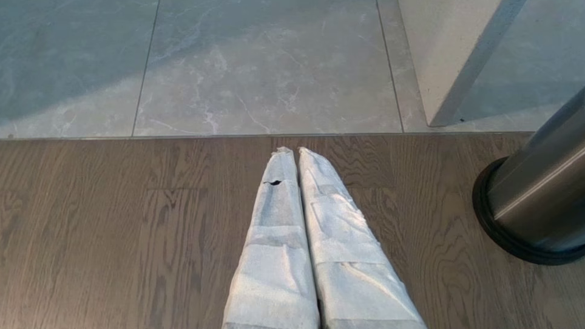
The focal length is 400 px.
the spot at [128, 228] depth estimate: 30 in
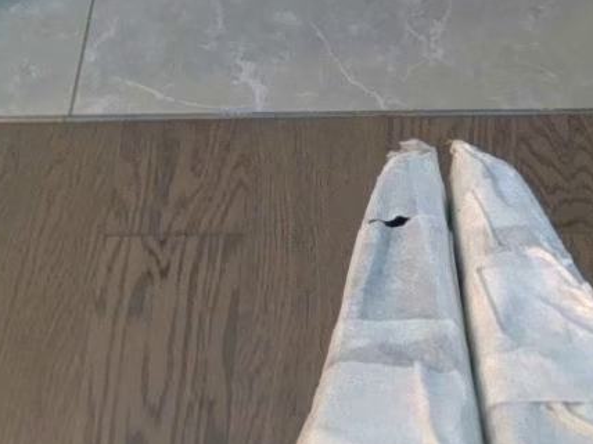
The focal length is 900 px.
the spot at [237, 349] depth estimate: 30 in
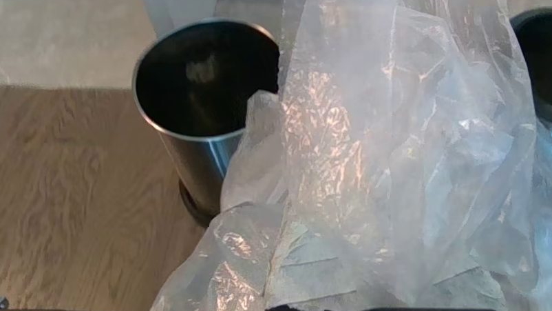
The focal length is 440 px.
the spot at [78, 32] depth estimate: 41 in
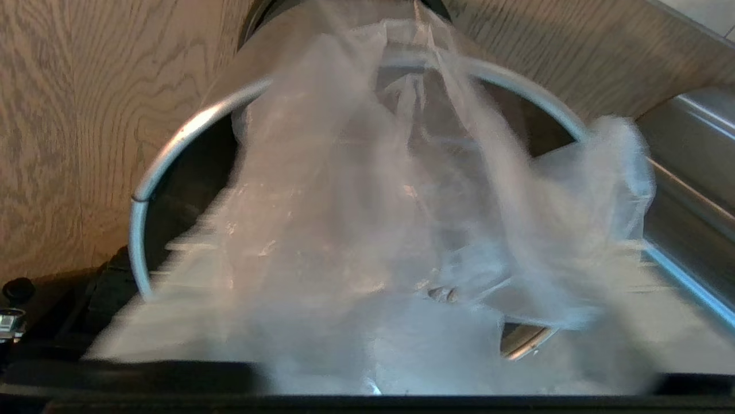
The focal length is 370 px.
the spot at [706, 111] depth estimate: 16 in
